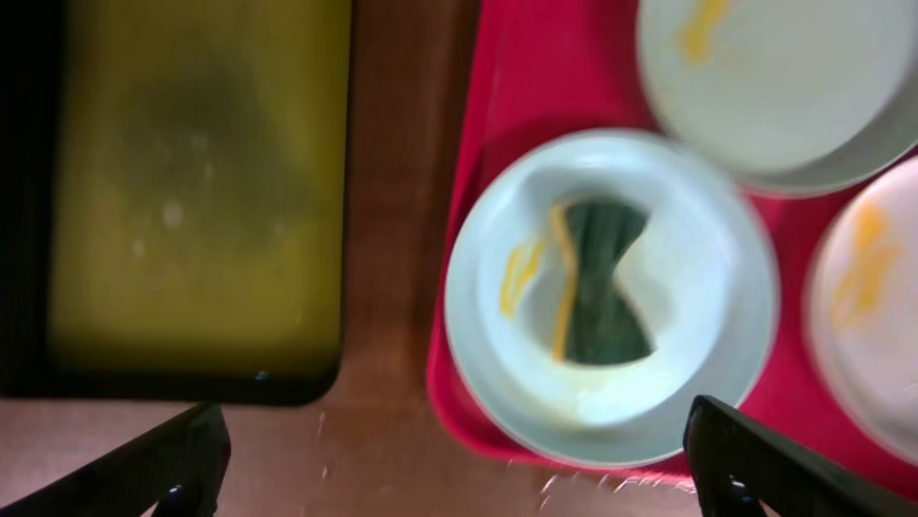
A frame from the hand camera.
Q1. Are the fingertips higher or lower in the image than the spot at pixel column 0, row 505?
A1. Higher

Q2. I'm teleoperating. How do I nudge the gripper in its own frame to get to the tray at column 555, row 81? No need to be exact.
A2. Right by 59 millimeters / up by 45 millimeters / forward by 232 millimeters

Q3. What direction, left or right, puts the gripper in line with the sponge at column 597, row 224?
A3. Right

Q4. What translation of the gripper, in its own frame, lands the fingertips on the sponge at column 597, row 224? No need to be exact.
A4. Right by 73 millimeters / down by 20 millimeters / forward by 161 millimeters

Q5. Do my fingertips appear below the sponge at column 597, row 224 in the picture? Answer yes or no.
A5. Yes

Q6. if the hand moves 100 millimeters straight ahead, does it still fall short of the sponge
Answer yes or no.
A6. Yes

